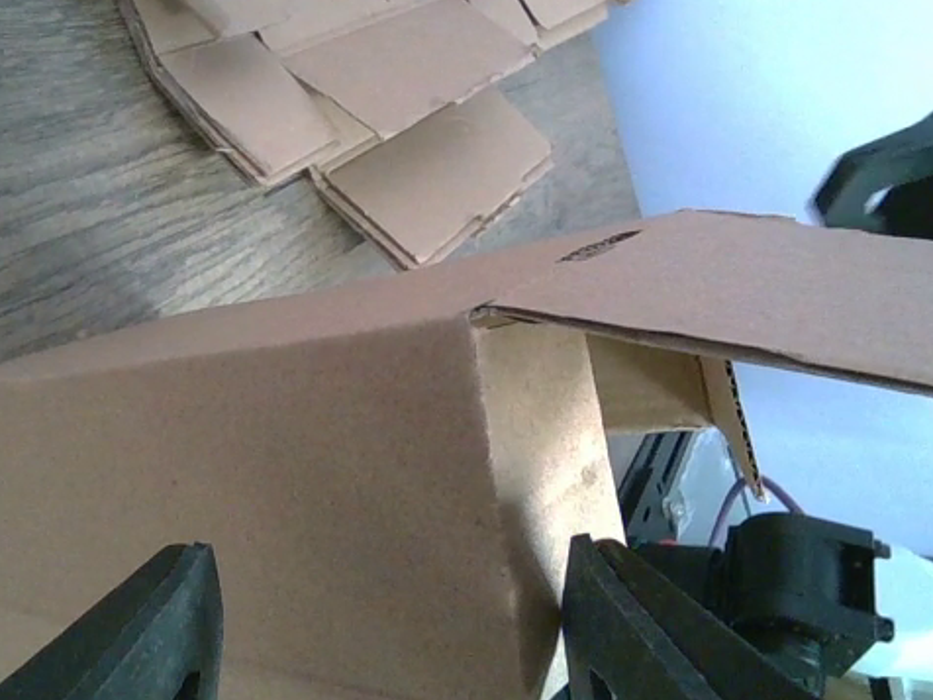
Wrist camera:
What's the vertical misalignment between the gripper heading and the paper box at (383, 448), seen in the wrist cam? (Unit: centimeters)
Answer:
up by 1.5
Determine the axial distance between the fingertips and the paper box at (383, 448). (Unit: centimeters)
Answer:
0.8
